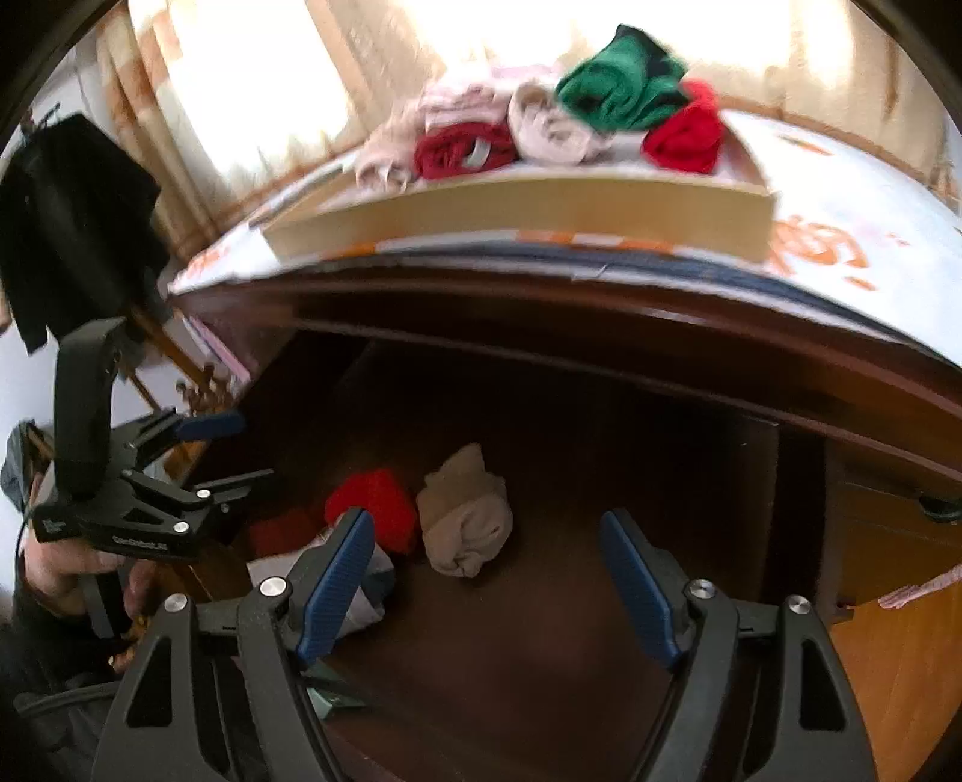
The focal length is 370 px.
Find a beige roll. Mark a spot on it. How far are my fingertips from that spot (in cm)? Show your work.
Where the fingertips would meet: at (489, 516), depth ≈ 12.9 cm
Beige roll: at (463, 512), depth ≈ 18.7 cm
Forward = object depth − fingertip depth = 18.7 − 12.9 = 5.8 cm
Right of the fingertips ≈ -1.3 cm
Down from the fingertips ≈ 1.4 cm
Straight-line distance = √(forward² + right² + down²) = √(5.8² + (-1.3)² + 1.4²) = 6.1 cm
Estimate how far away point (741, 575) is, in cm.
15.8
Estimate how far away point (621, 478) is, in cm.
21.7
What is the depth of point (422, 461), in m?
0.264
